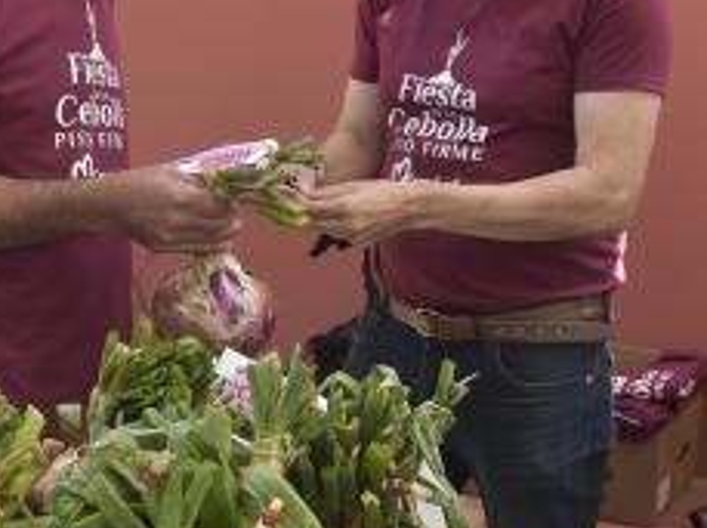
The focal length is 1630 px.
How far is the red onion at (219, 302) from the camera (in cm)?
228.7
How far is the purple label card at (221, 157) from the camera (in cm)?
228.3
